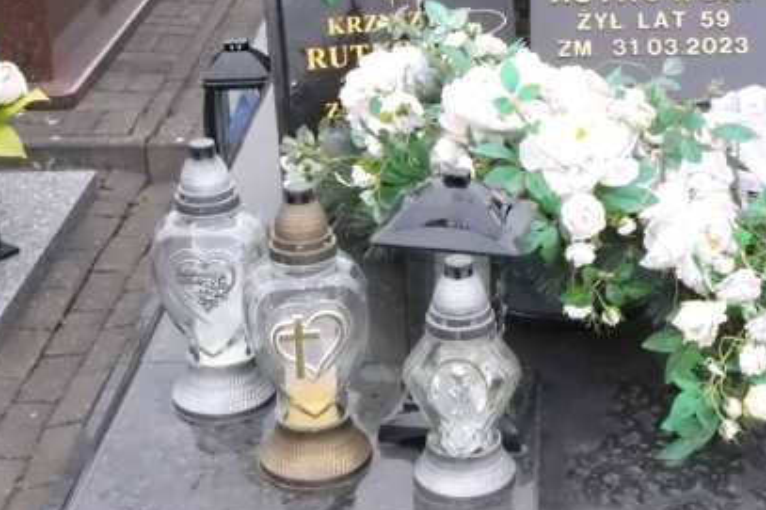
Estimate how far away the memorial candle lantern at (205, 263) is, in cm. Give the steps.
Edge pixels: (203, 138), (215, 420)
Actual size ≈ 35.9 cm
Size in pixels = √((215 − 203)² + (420 − 138)²) = 282 px
Focal length ≈ 1560 px
Distance from the camera = focal length × actual size / size in pixels = 1560 × 35.9 / 282 = 198.6 cm
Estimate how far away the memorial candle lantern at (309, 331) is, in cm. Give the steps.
Edge pixels: (300, 175), (313, 486)
Actual size ≈ 36.6 cm
Size in pixels = √((313 − 300)² + (486 − 175)²) = 311 px
Distance from the camera = focal length × actual size / size in pixels = 1560 × 36.6 / 311 = 183.6 cm
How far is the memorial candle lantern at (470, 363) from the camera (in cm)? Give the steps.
Edge pixels: (463, 255), (463, 500)
Actual size ≈ 28.3 cm
Size in pixels = 500 − 255 = 245 px
Distance from the camera = focal length × actual size / size in pixels = 1560 × 28.3 / 245 = 180.2 cm
